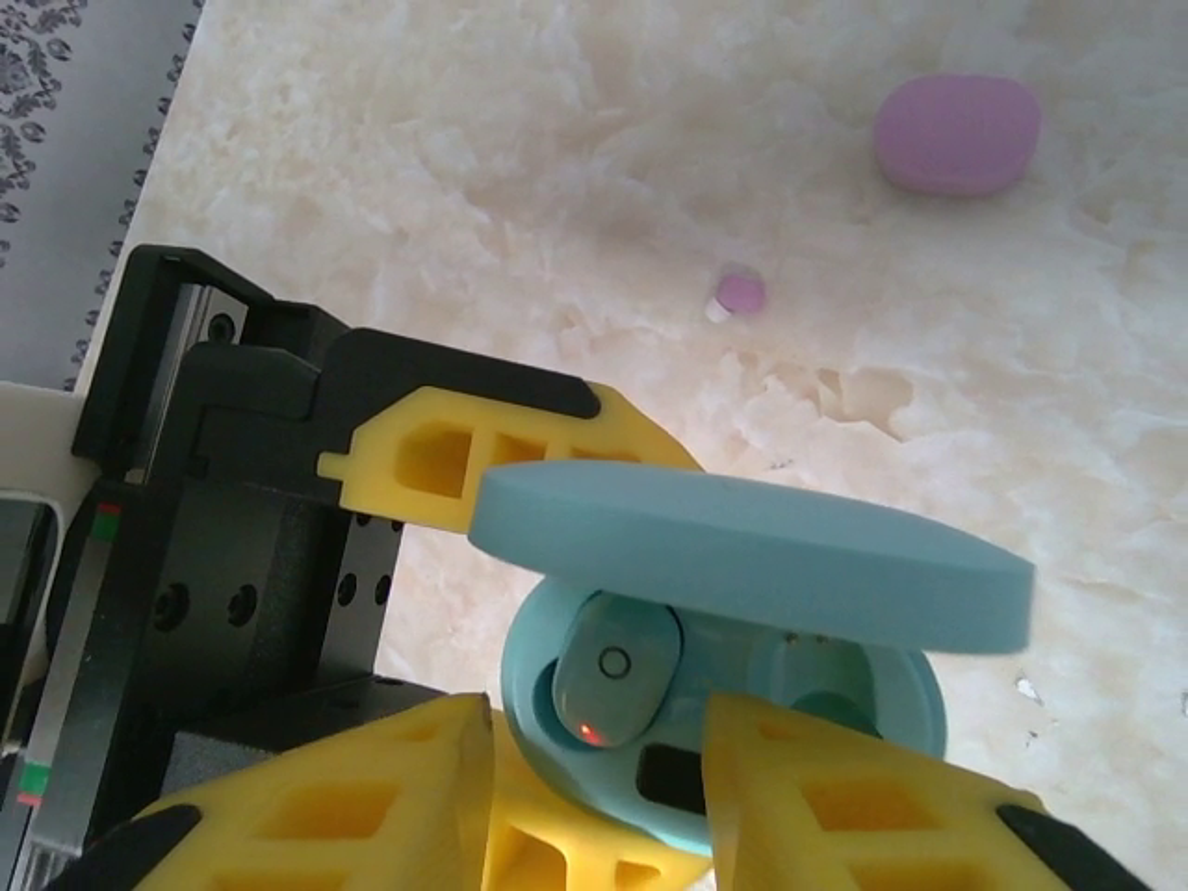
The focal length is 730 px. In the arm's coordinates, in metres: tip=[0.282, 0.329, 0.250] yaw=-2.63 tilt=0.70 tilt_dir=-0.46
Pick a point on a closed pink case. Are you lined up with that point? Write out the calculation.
Closed pink case: at (956, 132)
Going straight down, the gripper lands at: (609, 723)
Gap right in the picture ≈ 0.055 m
Gap up in the picture ≈ 0.178 m
Picture right, in the arm's axes = (cos(yaw), sin(yaw)) = (cos(-2.63), sin(-2.63)) = (-0.872, -0.490)
Picture up, in the arm's axes = (-sin(yaw), cos(yaw)) = (0.490, -0.872)
Move = gap right × picture right + gap up × picture up = 0.055 × (-0.872, -0.490) + 0.178 × (0.490, -0.872) = (0.039, -0.182) m
Goal = tip + move = (0.282, 0.329) + (0.039, -0.182) = (0.321, 0.147) m
Length of the move = √(0.039² + (-0.182)²) = 0.186 m
Lined up (within 0.02 m)? 0.186 ≥ 0.02, so no
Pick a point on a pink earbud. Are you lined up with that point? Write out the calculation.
Pink earbud: at (739, 292)
Going straight down, the gripper lands at: (609, 723)
Gap right in the picture ≈ -0.034 m (measured parallel to the ground, though from here the point appears right of the landing spot)
Gap up in the picture ≈ 0.131 m
Picture right, in the arm's axes = (cos(yaw), sin(yaw)) = (cos(-2.63), sin(-2.63)) = (-0.872, -0.490)
Picture up, in the arm's axes = (-sin(yaw), cos(yaw)) = (0.490, -0.872)
Move = gap right × picture right + gap up × picture up = -0.034 × (-0.872, -0.490) + 0.131 × (0.490, -0.872) = (0.094, -0.098) m
Goal = tip + move = (0.282, 0.329) + (0.094, -0.098) = (0.376, 0.231) m
Length of the move = √(0.094² + (-0.098)²) = 0.136 m
Lined up (within 0.02 m)? 0.136 ≥ 0.02, so no
